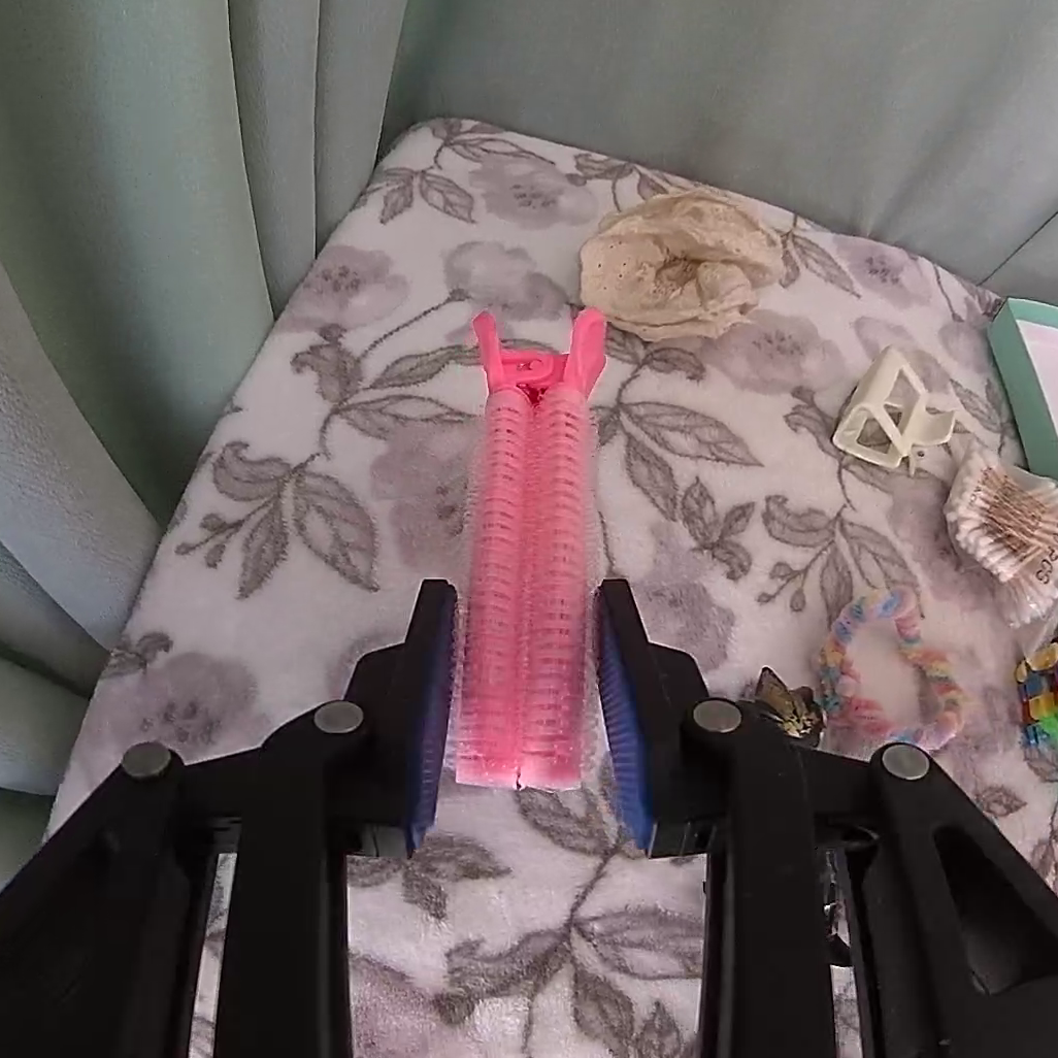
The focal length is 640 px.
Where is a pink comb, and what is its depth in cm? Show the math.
Pixel: (529, 572)
Opposite edges: (473, 545), (587, 549)
Size in pixels = √((587 - 473)² + (549 - 545)²) = 114 px
Actual size ≈ 2.2 cm
Depth = focal length × actual size / size in pixels = 640 × 2.2 / 114 = 12.4 cm
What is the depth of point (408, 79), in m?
0.349
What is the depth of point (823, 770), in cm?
6.8
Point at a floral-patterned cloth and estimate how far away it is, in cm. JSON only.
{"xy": [529, 939], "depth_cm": 14.5}
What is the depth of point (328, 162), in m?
0.275
